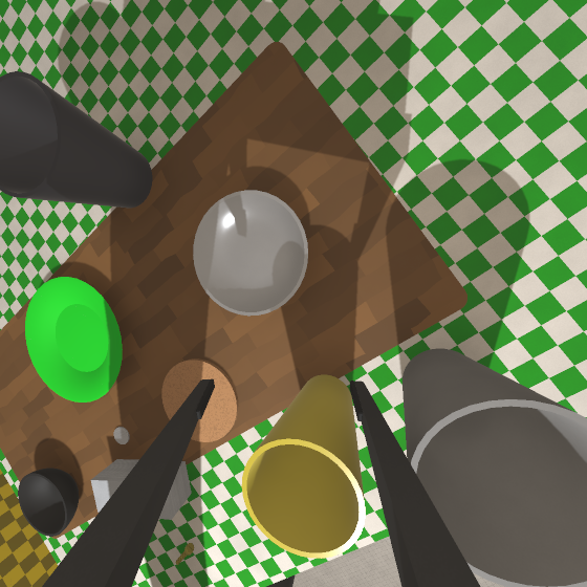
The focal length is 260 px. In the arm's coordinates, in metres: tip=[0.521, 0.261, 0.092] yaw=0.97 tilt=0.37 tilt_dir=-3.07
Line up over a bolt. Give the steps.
Bolt: pixel (186, 552)
Where the gripper would land: (308, 344)
Gap right in the picture ≈ -0.134 m
Gap up in the picture ≈ -0.246 m
Picture right, in the arm's axes = (cos(yaw), sin(yaw)) = (cos(0.97), sin(0.97)) = (0.565, 0.825)
Picture up, in the arm's axes = (-sin(yaw), cos(yaw)) = (-0.825, 0.565)
Move = gap right × picture right + gap up × picture up = -0.134 × (0.565, 0.825) + (-0.246) × (-0.825, 0.565) = (0.127, -0.250) m
Goal = tip + move = (0.521, 0.261) + (0.127, -0.250) = (0.648, 0.011) m
Distance to move = √(0.127² + (-0.250)²) = 0.280 m
Already lined up (within 0.02 m)? 0.280 ≥ 0.02, so no
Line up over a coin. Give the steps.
Coin: pixel (122, 435)
Where the gripper would land: (308, 344)
Gap right in the picture ≈ -0.221 m
Gap up in the picture ≈ -0.127 m
Picture right, in the arm's axes = (cos(yaw), sin(yaw)) = (cos(0.97), sin(0.97)) = (0.565, 0.825)
Picture up, in the arm's axes = (-sin(yaw), cos(yaw)) = (-0.825, 0.565)
Move = gap right × picture right + gap up × picture up = -0.221 × (0.565, 0.825) + (-0.127) × (-0.825, 0.565) = (-0.020, -0.254) m
Goal = tip + move = (0.521, 0.261) + (-0.020, -0.254) = (0.501, 0.007) m
Distance to move = √((-0.020)² + (-0.254)²) = 0.255 m
Already lined up (within 0.02 m)? 0.255 ≥ 0.02, so no
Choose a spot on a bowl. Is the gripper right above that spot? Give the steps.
Bowl: pixel (251, 253)
Where the gripper would land: (308, 344)
Gap right in the picture ≈ -0.054 m
Gap up in the picture ≈ 0.083 m
Picture right, in the arm's axes = (cos(yaw), sin(yaw)) = (cos(0.97), sin(0.97)) = (0.565, 0.825)
Picture up, in the arm's axes = (-sin(yaw), cos(yaw)) = (-0.825, 0.565)
Move = gap right × picture right + gap up × picture up = -0.054 × (0.565, 0.825) + 0.083 × (-0.825, 0.565) = (-0.099, 0.002) m
Goal = tip + move = (0.521, 0.261) + (-0.099, 0.002) = (0.422, 0.263) m
Distance to move = √((-0.099)² + 0.002²) = 0.099 m
Lined up (within 0.02 m)? 0.099 ≥ 0.02, so no
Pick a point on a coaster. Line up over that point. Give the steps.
Coaster: pixel (219, 403)
Where the gripper would land: (308, 344)
Gap right in the picture ≈ -0.090 m
Gap up in the picture ≈ -0.067 m
Picture right, in the arm's axes = (cos(yaw), sin(yaw)) = (cos(0.97), sin(0.97)) = (0.565, 0.825)
Picture up, in the arm's axes = (-sin(yaw), cos(yaw)) = (-0.825, 0.565)
Move = gap right × picture right + gap up × picture up = -0.090 × (0.565, 0.825) + (-0.067) × (-0.825, 0.565) = (0.004, -0.112) m
Goal = tip + move = (0.521, 0.261) + (0.004, -0.112) = (0.525, 0.149) m
Distance to move = √(0.004² + (-0.112)²) = 0.112 m
Already lined up (within 0.02 m)? 0.112 ≥ 0.02, so no
